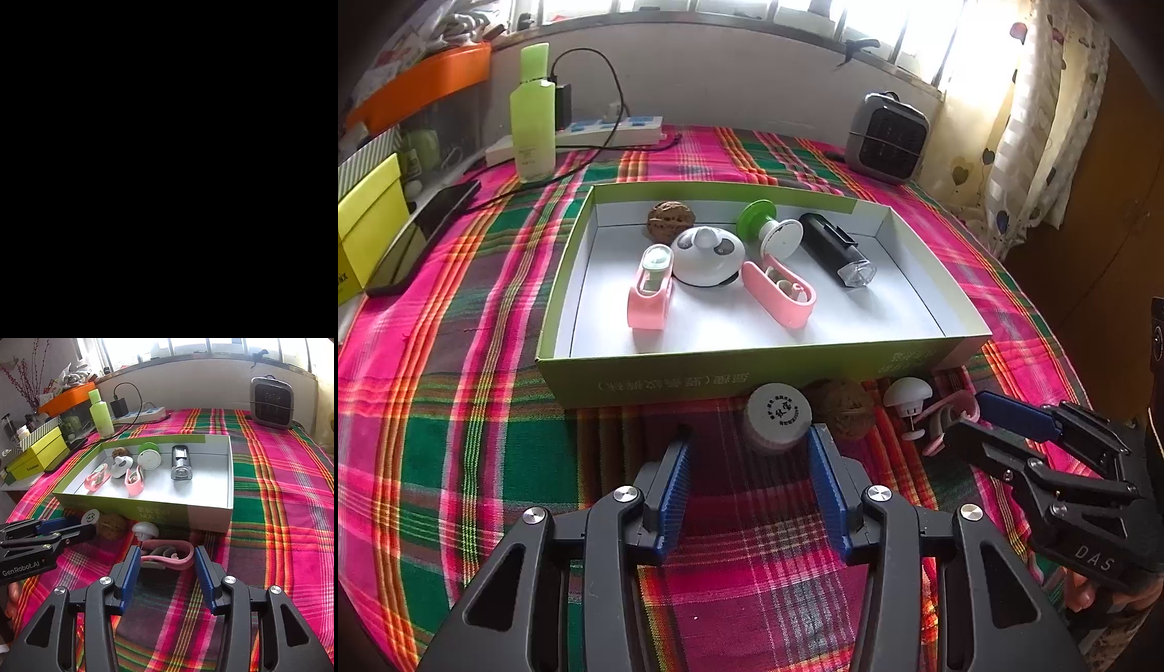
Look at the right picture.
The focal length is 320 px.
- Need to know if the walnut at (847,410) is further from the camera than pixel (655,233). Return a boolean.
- false
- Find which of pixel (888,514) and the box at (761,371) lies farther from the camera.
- the box at (761,371)
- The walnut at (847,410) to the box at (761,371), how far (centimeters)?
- 3.9 cm
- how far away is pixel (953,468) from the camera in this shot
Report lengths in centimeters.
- 13.9 cm
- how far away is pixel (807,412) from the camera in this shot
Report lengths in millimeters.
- 124 mm
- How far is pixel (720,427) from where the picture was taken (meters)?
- 0.133 m
